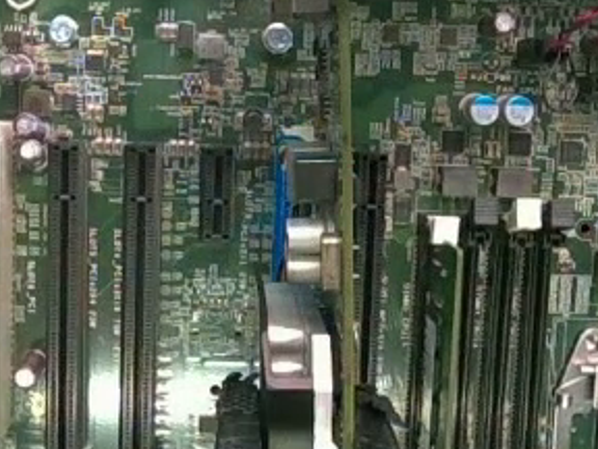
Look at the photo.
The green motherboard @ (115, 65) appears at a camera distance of 0.218 m.
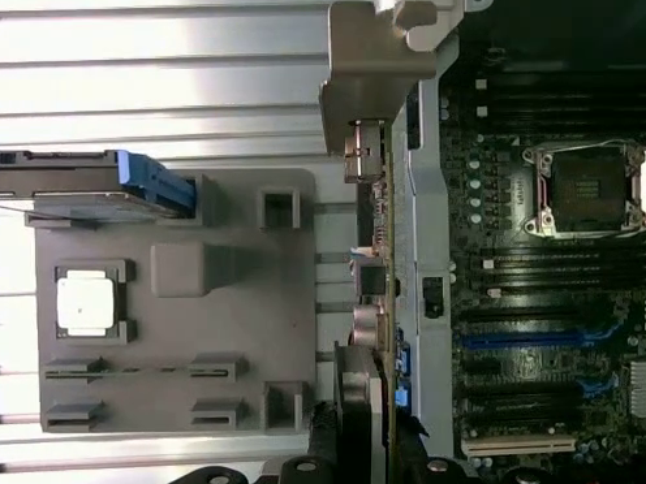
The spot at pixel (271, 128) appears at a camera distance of 0.417 m.
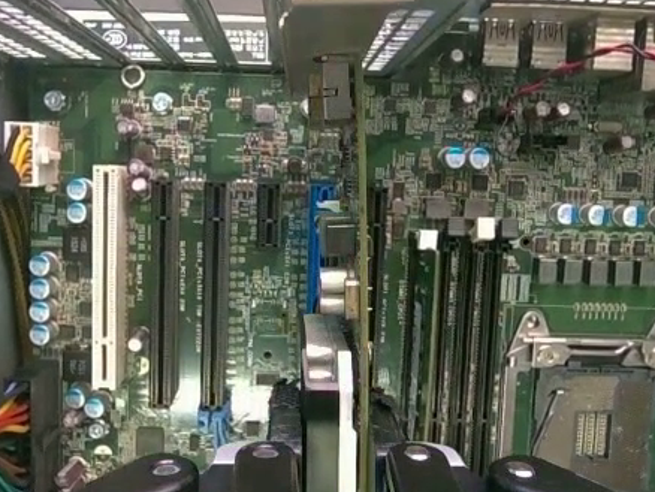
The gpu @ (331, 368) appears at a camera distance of 0.136 m.
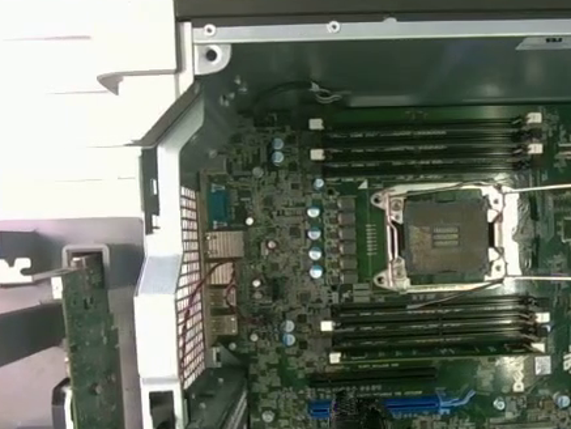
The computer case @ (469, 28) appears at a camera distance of 0.212 m.
